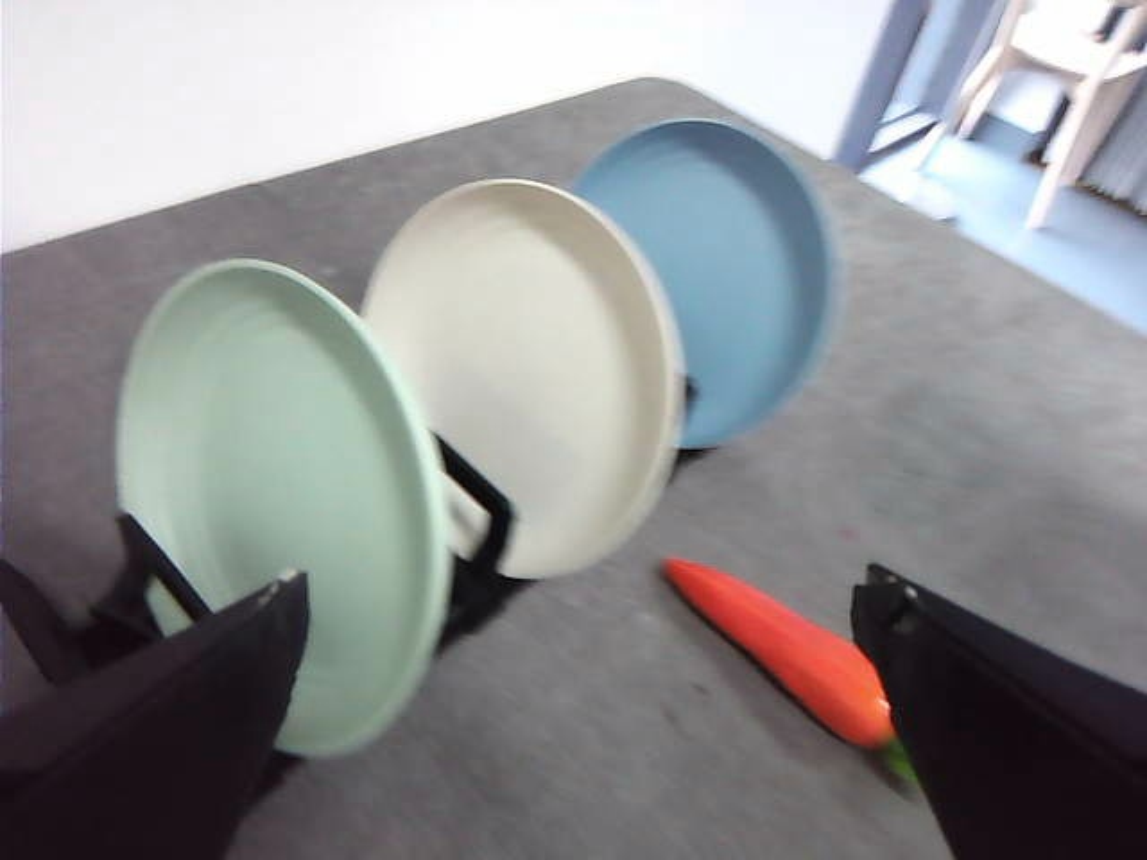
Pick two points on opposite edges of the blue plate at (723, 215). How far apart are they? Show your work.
Physical span ≈ 18.8 cm
Edge pixels: (666, 122), (782, 402)
Span in pixels = √((782 - 666)² + (402 - 122)²) = 303 px
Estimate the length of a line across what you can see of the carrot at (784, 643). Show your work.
Physical span ≈ 3.5 cm
Edge pixels: (763, 667), (807, 620)
Span in pixels = √((807 - 763)² + (667 - 620)²) = 64 px
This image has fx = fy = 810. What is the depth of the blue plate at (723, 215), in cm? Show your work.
Distance = focal length × physical span / span in pixels = 810 × 18.8 / 303 = 50.3 cm
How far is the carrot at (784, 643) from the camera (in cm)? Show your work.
Distance = focal length × physical span / span in pixels = 810 × 3.5 / 64 = 44.3 cm
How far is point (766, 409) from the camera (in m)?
0.484
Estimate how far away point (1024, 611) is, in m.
0.514
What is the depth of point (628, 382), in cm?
39.3
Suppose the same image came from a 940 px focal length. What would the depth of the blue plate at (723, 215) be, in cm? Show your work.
Distance = focal length × physical span / span in pixels = 940 × 18.8 / 303 = 58.3 cm
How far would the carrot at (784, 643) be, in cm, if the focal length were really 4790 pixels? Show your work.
Distance = focal length × physical span / span in pixels = 4790 × 3.5 / 64 = 262.0 cm
